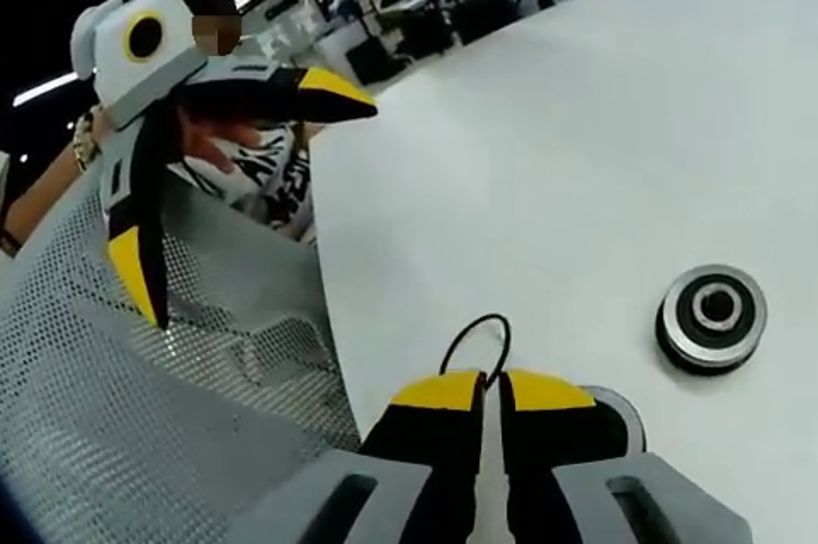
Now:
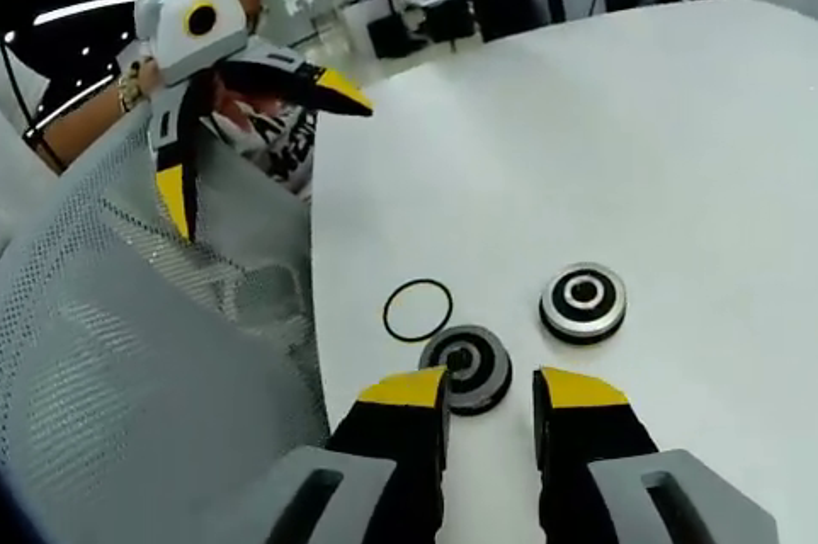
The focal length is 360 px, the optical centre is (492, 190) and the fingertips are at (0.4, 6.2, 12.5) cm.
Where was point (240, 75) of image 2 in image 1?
[205, 100]
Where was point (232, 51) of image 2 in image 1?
[189, 72]
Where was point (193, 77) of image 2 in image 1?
[146, 112]
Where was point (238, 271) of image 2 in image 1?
[243, 336]
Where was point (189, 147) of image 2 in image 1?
[152, 202]
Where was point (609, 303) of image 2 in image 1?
[749, 319]
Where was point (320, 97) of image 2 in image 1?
[307, 105]
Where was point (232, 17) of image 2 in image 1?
[181, 28]
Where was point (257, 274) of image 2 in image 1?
[270, 333]
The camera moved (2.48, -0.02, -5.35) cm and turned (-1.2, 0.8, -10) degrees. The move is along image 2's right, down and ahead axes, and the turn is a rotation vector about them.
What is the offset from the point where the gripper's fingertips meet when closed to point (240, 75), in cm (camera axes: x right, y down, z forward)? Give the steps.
Same point in image 1: (205, 100)
Lens distortion: too large to triangulate
Estimated depth: about 21.1 cm
Right of the camera: about -18.9 cm
Down from the camera: about -8.6 cm
From the fingertips = (right, down, depth) - fingertips = (-18.9, -8.6, 21.1) - (0.4, 6.2, 12.5) = (-19.3, -14.8, 8.6) cm
Would closing now pinch that exact spot? no
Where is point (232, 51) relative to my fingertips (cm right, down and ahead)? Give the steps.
Same point in image 1: (189, 72)
Lens distortion: too large to triangulate
Estimated depth: about 19.9 cm
Right of the camera: about -19.2 cm
Down from the camera: about -10.2 cm
From the fingertips = (right, down, depth) - fingertips = (-19.2, -10.2, 19.9) - (0.4, 6.2, 12.5) = (-19.6, -16.4, 7.4) cm
Would closing now pinch that exact spot? no
